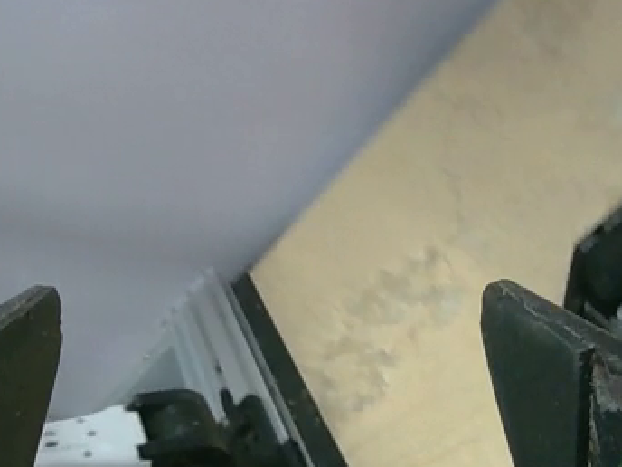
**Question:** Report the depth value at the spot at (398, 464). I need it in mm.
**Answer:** 558 millimeters

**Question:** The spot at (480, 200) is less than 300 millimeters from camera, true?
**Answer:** no

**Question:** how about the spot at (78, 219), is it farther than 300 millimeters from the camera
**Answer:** yes

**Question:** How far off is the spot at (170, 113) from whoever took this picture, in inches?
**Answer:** 27.9 inches

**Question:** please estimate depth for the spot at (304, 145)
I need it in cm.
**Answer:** 78.3 centimeters

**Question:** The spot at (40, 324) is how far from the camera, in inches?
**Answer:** 5.3 inches

